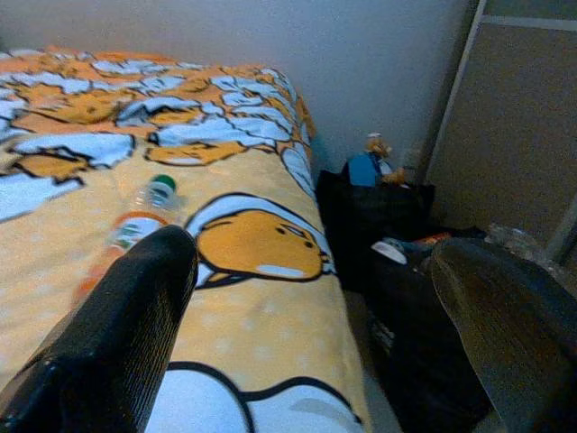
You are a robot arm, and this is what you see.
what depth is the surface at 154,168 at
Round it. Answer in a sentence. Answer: Its depth is about 47 cm.
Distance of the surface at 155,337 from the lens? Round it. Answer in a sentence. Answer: I'd estimate 7 cm.
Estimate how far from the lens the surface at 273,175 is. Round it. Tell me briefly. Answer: 50 cm from the camera.
